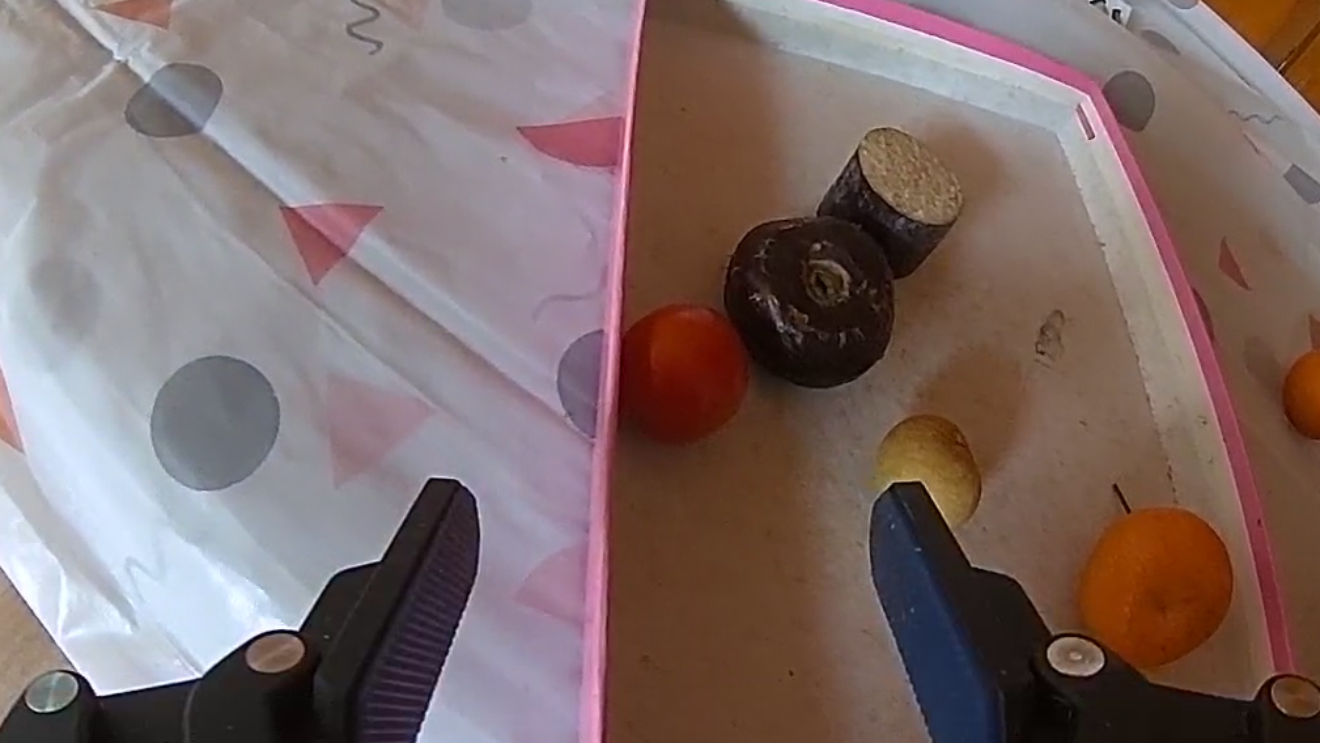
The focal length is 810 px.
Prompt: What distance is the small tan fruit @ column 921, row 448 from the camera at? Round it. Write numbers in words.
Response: seventeen centimetres

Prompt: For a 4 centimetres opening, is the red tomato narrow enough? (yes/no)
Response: yes

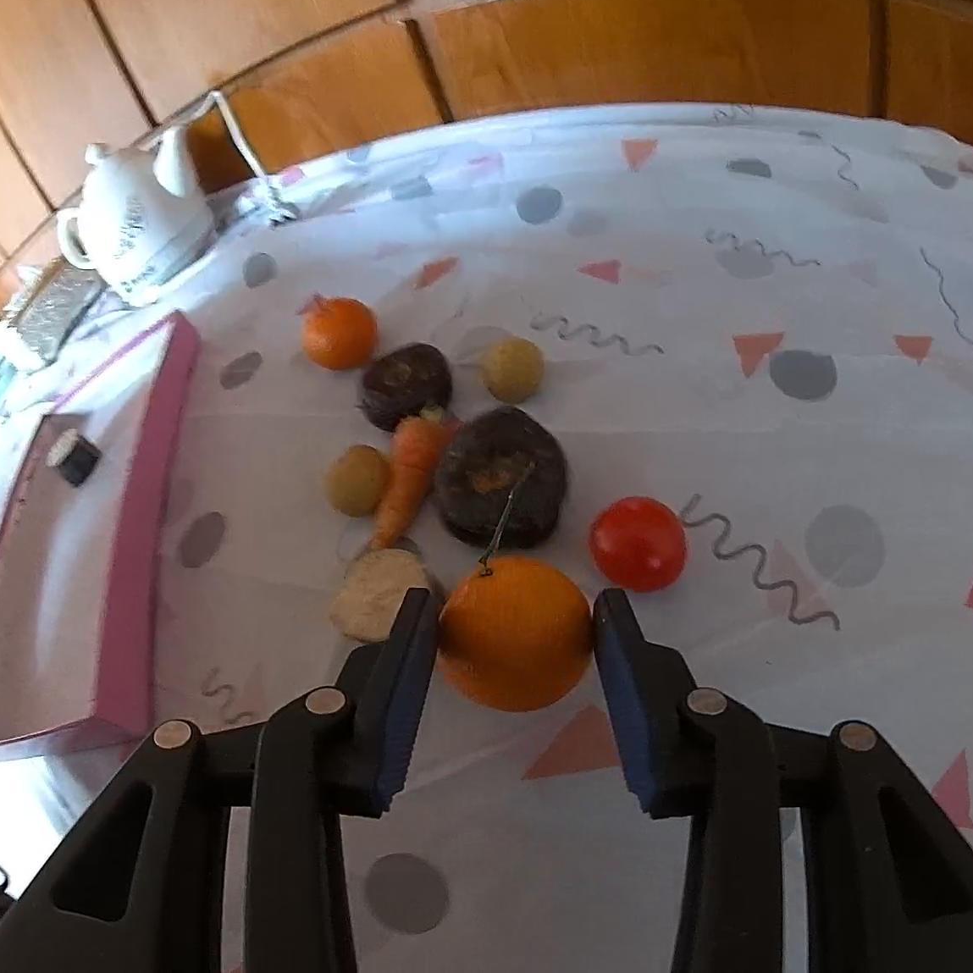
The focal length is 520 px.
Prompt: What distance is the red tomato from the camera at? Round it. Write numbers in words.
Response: fifteen centimetres

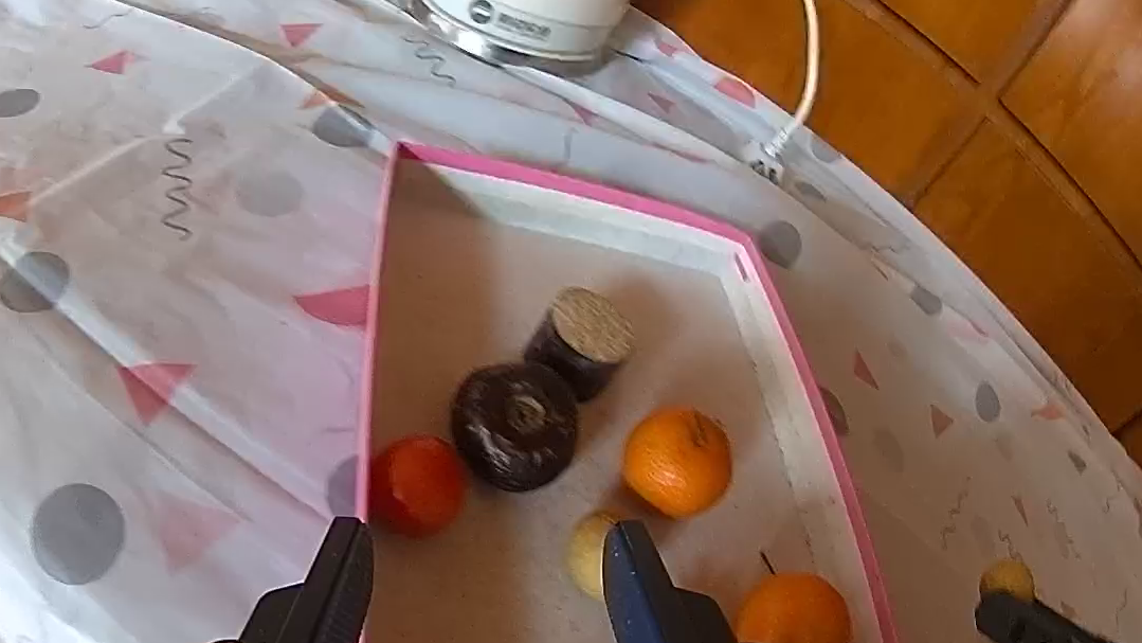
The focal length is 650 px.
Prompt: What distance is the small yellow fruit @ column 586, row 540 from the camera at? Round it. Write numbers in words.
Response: nineteen centimetres

